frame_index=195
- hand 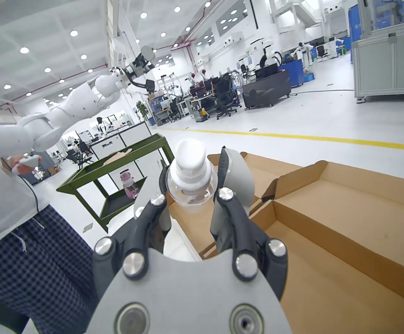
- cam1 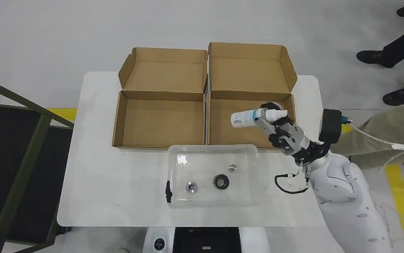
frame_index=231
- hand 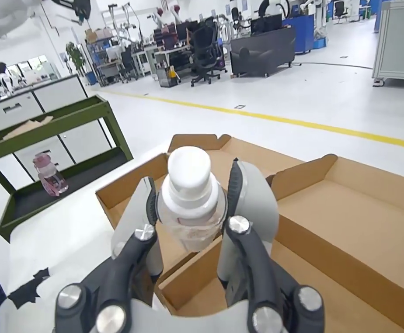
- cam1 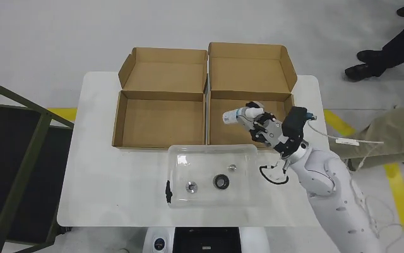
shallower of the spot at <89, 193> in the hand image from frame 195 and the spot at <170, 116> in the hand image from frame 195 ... The spot at <89, 193> in the hand image from frame 195
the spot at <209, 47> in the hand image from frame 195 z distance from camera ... 5.78 m
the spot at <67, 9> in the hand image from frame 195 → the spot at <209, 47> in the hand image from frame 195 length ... 4.59 m
